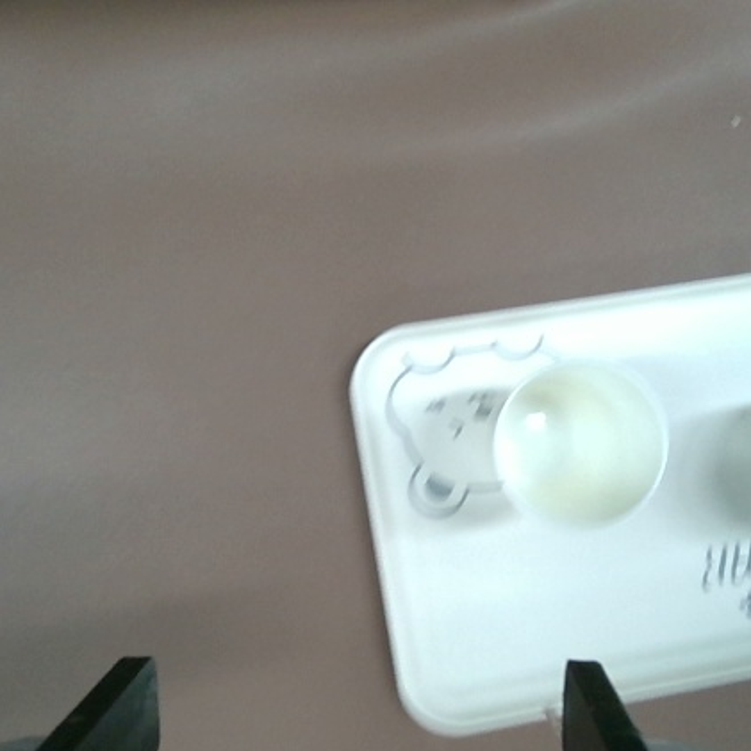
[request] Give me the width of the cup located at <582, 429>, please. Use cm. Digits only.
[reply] 8.8
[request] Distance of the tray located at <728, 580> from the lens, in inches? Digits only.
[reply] 15.4
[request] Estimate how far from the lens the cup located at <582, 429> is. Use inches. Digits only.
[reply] 15.1
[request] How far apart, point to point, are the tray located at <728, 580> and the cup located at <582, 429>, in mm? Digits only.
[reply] 122
